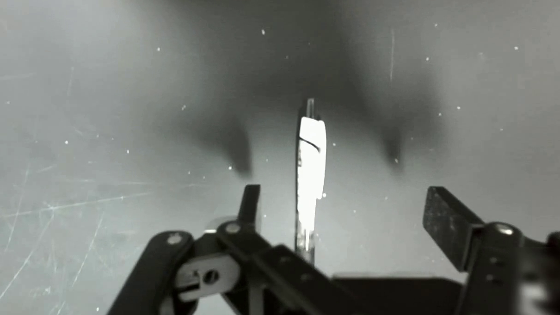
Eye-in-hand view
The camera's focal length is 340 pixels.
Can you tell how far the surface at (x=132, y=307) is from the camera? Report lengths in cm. 8.2 cm
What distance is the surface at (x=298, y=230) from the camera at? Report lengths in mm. 208 mm
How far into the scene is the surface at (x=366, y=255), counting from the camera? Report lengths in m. 0.222 m
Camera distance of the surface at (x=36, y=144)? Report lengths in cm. 17.6 cm
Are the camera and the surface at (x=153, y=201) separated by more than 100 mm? yes
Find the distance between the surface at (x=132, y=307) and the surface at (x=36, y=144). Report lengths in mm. 137 mm
